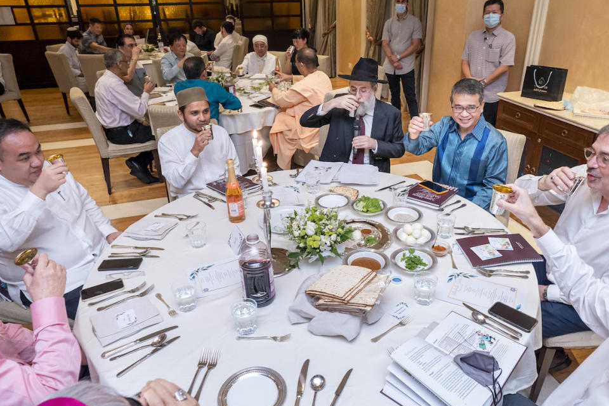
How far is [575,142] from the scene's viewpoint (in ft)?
10.6

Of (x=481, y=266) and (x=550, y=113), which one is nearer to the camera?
(x=481, y=266)

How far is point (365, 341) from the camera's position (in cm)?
131

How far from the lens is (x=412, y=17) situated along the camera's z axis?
19.7ft

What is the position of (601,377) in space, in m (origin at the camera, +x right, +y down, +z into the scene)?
(0.83, 0.49, 1.06)

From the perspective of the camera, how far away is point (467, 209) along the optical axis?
2100 millimetres

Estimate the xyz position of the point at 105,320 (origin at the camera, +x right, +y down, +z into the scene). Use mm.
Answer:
(-689, 408, 1468)

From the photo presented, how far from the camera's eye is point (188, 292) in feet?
5.00

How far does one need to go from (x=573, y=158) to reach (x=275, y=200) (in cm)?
281

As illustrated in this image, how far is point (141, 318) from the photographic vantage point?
1.46 m

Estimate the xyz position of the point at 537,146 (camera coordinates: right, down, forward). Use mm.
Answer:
(2285, -556, 3719)

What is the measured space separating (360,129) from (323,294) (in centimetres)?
204

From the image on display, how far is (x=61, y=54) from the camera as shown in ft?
22.3

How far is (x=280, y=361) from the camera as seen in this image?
126 cm

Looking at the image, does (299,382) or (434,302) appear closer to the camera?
(299,382)

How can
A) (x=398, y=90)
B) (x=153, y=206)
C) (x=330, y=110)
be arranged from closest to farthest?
(x=330, y=110)
(x=153, y=206)
(x=398, y=90)

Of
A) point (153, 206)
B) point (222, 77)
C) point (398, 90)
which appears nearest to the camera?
point (153, 206)

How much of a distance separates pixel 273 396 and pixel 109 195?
13.0 ft

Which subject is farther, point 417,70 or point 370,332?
point 417,70

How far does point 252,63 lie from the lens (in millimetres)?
6301

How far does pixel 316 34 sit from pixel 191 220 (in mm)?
10240

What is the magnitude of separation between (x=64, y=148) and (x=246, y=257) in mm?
5522

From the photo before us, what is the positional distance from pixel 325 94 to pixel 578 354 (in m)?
2.90
